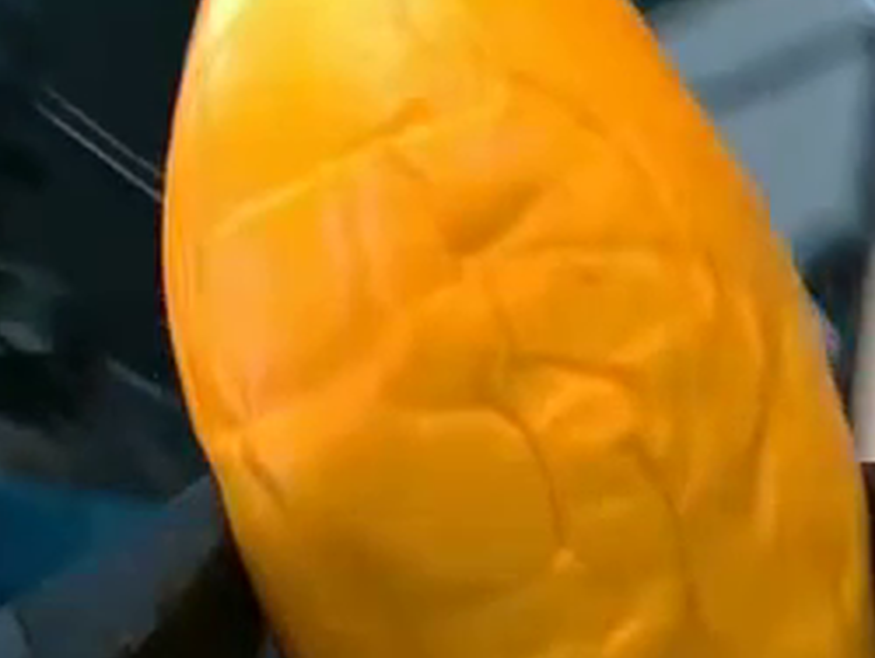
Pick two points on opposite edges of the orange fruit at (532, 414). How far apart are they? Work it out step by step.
Physical span ≈ 5.0 cm
Edges: (222, 504), (817, 332)
Apparent span = √((817 - 222)² + (504 - 332)²) = 619 px
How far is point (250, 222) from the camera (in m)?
0.085
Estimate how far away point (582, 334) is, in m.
0.081
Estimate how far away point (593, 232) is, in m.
0.081
